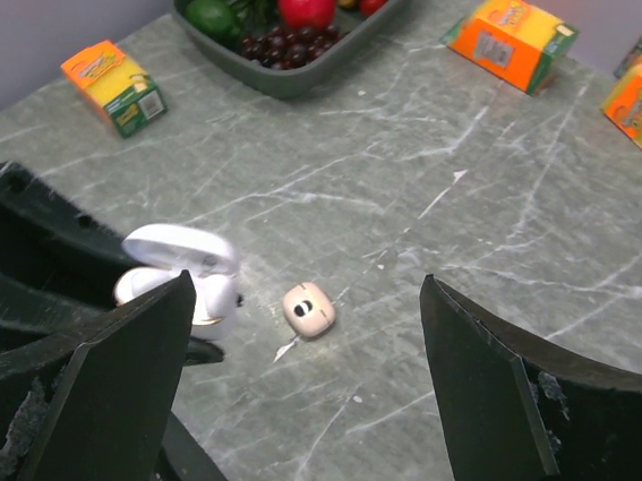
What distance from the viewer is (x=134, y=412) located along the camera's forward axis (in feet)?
0.340

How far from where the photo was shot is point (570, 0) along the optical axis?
0.599m

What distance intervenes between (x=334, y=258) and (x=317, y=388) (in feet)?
0.461

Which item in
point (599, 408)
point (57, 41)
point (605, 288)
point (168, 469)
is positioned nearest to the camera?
point (599, 408)

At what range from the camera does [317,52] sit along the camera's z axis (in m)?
0.571

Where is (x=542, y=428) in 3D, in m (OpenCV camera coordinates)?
(0.033, 0.028, 0.067)

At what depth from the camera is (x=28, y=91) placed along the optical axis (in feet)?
2.087

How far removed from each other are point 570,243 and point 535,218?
47 millimetres

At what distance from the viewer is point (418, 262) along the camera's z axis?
1.635ft

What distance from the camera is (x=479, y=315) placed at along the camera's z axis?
0.353 ft

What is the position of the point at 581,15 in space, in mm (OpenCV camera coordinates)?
(360, -311, 603)

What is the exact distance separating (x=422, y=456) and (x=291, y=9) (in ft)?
1.843

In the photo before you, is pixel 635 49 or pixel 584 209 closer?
pixel 584 209

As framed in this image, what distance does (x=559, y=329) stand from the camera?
466mm

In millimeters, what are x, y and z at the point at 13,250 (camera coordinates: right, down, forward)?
(-140, 5, 200)

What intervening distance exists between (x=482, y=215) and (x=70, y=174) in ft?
1.657

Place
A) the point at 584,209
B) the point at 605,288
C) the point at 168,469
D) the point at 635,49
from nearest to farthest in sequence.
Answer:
1. the point at 168,469
2. the point at 605,288
3. the point at 584,209
4. the point at 635,49

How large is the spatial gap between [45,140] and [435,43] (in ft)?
1.829

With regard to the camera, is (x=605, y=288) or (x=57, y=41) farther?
(x=57, y=41)

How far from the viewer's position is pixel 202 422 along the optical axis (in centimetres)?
42.4

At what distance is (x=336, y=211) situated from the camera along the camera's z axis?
0.526 meters

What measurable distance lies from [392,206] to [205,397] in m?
0.292
